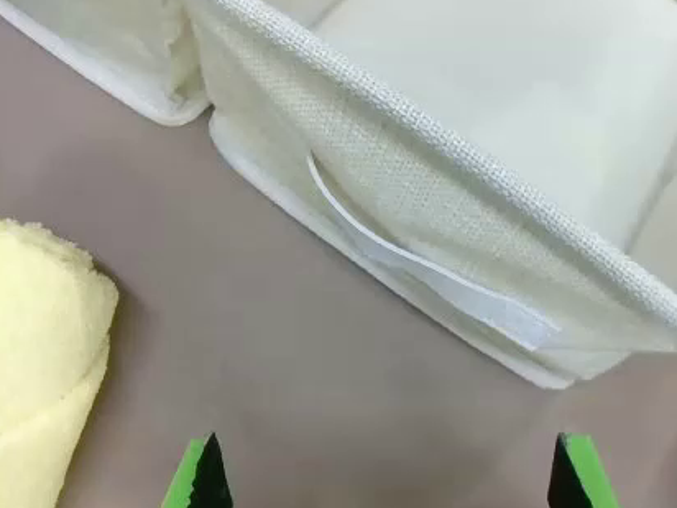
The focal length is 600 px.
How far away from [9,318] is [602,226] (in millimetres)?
275

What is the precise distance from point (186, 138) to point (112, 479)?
6.49 inches

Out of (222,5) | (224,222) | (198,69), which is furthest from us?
(224,222)

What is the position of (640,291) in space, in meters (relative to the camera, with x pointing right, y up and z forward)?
(0.077, -0.009, 0.139)

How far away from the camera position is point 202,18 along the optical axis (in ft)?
0.553

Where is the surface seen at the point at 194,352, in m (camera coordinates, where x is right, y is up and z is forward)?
(-0.065, -0.044, 0.262)

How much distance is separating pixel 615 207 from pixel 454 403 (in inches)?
5.32

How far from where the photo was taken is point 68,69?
11.44 inches

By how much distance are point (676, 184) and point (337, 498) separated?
23.2cm

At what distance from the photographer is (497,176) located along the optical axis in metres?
0.139

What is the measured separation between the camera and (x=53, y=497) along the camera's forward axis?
0.214m

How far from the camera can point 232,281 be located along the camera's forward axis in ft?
0.888

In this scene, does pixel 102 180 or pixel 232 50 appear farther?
pixel 102 180

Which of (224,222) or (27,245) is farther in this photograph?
(224,222)

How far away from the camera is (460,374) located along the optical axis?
26.8 cm

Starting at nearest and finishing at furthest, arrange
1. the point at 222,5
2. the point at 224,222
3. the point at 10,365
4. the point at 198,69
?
the point at 222,5
the point at 10,365
the point at 198,69
the point at 224,222

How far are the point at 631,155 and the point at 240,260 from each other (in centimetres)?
21.7

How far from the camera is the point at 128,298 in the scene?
0.870ft

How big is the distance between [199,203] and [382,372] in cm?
11.6

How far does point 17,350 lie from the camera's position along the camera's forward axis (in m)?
0.190

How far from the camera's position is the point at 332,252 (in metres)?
0.277

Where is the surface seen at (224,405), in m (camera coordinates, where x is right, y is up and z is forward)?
(-0.051, -0.067, 0.257)

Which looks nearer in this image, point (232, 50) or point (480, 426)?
point (232, 50)
